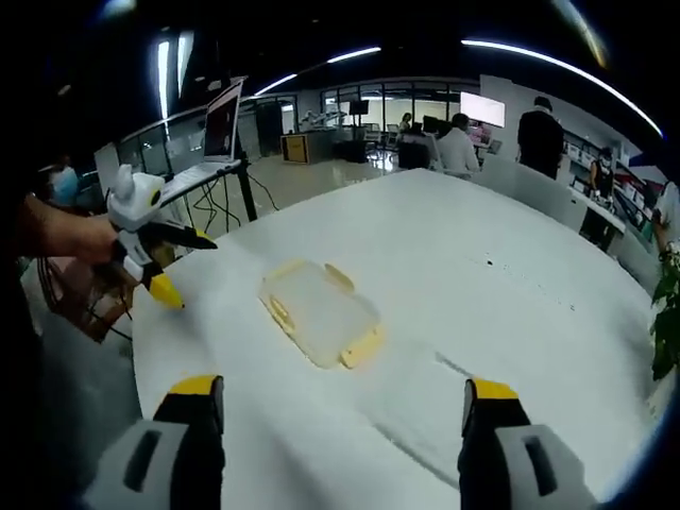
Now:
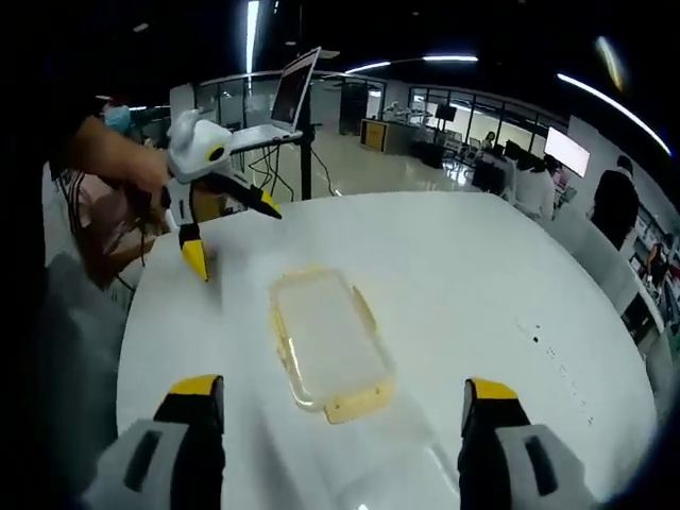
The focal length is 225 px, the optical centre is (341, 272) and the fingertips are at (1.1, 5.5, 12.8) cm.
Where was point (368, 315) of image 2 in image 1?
[344, 280]
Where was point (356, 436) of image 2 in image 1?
[369, 371]
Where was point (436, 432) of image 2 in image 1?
[432, 345]
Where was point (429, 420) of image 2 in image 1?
[424, 339]
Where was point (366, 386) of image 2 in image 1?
[364, 332]
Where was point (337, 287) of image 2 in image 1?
[312, 270]
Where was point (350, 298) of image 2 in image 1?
[325, 275]
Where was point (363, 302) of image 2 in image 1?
[337, 272]
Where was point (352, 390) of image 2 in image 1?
[355, 338]
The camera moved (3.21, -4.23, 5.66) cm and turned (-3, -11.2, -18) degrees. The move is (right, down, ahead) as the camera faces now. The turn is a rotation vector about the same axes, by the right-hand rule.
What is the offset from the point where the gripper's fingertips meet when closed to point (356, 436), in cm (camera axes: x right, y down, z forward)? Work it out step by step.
Match in image 1: (369, 371)
Lens distortion: too large to triangulate
Depth ≈ 16.7 cm
Right of the camera ≈ 1.4 cm
Down from the camera ≈ 15.2 cm
From the fingertips = (right, down, depth) − fingertips = (1.4, 15.2, 16.7) − (1.1, 5.5, 12.8) = (0.3, 9.7, 3.9) cm
Between the fingers? no
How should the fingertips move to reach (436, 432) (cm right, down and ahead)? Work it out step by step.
Match in image 1: (432, 345)
Lens distortion: too large to triangulate
Depth ≈ 16.6 cm
Right of the camera ≈ 9.4 cm
Down from the camera ≈ 16.0 cm
From the fingertips = (right, down, depth) − fingertips = (9.4, 16.0, 16.6) − (1.1, 5.5, 12.8) = (8.3, 10.5, 3.8) cm
Between the fingers? no
